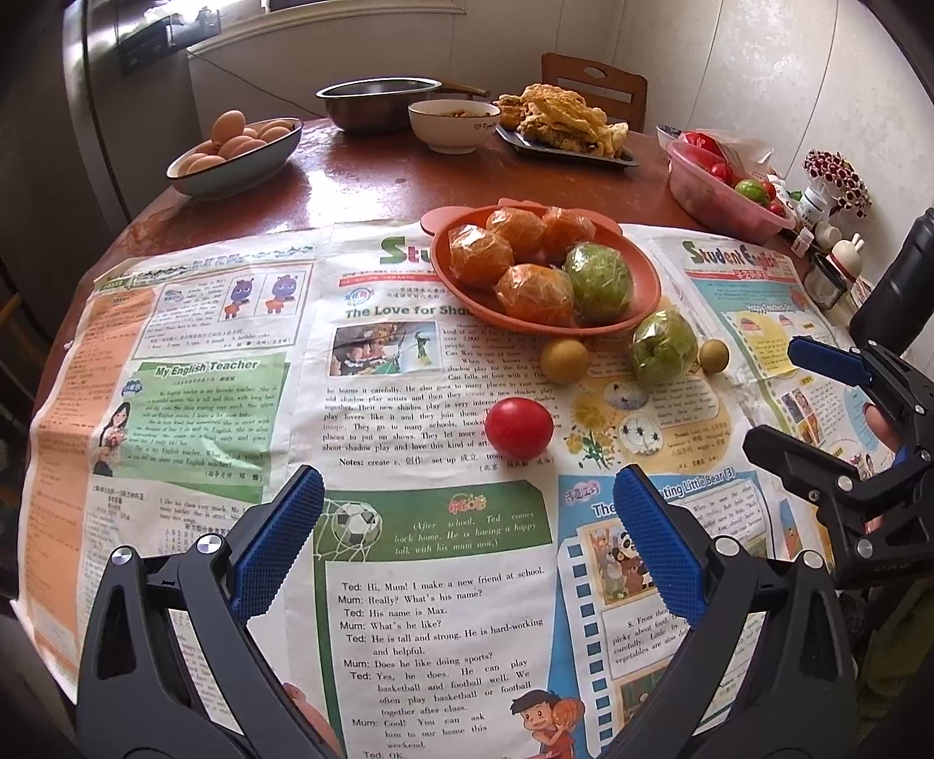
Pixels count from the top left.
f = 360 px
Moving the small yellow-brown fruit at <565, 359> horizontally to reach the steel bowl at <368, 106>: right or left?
left
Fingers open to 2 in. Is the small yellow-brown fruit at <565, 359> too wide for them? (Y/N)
N
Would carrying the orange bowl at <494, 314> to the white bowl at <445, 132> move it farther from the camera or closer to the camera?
farther
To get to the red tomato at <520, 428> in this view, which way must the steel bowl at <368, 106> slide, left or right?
right
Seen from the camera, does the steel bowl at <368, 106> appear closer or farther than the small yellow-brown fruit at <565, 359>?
farther
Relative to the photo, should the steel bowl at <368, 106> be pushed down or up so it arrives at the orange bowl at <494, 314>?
down
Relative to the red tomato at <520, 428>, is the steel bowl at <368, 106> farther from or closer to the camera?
farther
